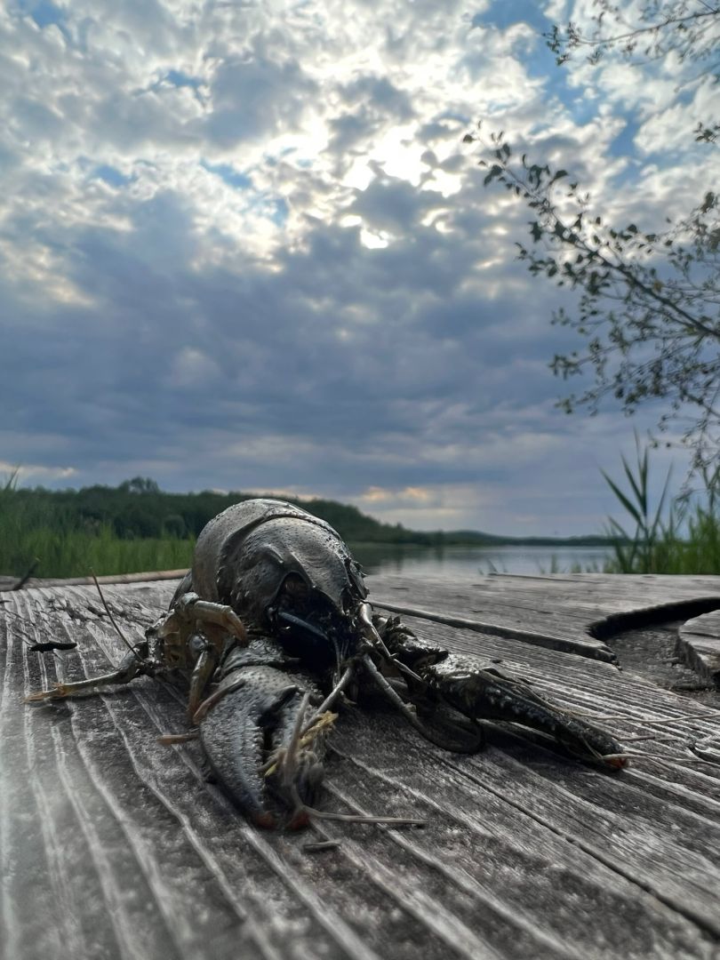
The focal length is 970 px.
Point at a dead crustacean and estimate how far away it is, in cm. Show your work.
Position in the image: (307, 658)
Opposite edges: (163, 620), (623, 758)
Apparent size = sqrt((623 - 163)^2 + (758 - 620)^2) = 480 px
Real size: about 7.5 cm
Depth = focal length * real size / apparent size = 970 * 7.5 / 480 = 15.2 cm
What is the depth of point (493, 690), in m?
0.141
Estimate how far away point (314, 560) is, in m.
0.164
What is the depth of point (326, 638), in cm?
15.3
